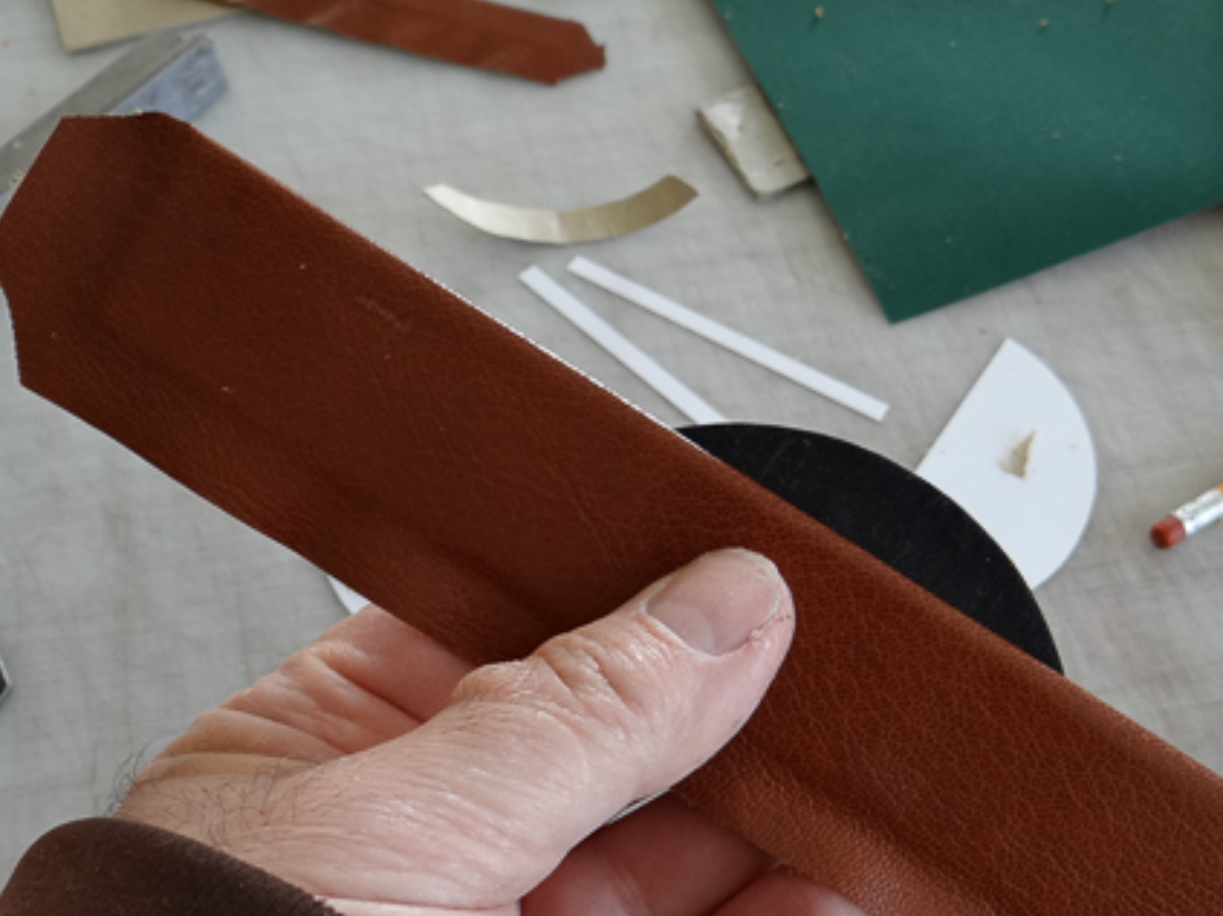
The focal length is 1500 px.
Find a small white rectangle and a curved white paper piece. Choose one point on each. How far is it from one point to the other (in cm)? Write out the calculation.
Small white rectangle: pixel (730, 339), depth ≈ 40.6 cm
Curved white paper piece: pixel (565, 218), depth ≈ 42.1 cm
Difference in the image plane ≈ 5.9 cm
Depth difference = 42.1 - 40.6 = 1.5 cm
Distance = √(difference in the image plane² + depth difference²) = √(5.9² + 1.5²) = 6.1 cm
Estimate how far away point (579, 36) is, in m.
0.454
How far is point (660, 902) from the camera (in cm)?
33.3
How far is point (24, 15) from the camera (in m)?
0.454
